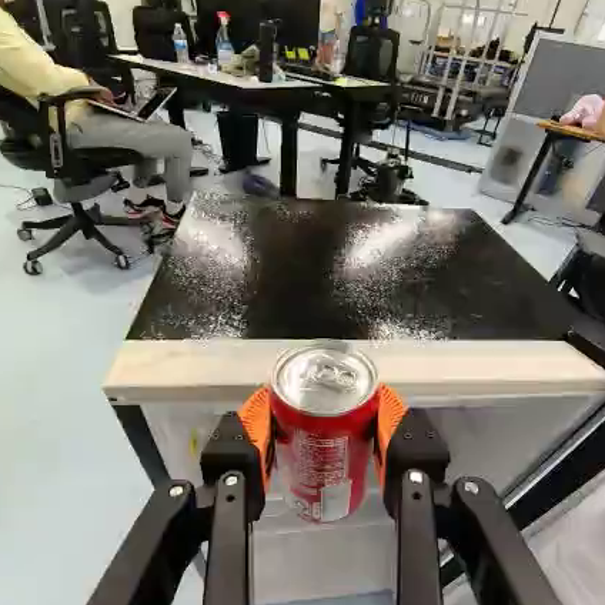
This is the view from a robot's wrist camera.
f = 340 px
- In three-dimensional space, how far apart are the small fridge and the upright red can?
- 25.3 cm.
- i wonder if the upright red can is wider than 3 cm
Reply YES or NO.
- YES.
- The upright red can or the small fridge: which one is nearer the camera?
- The upright red can.
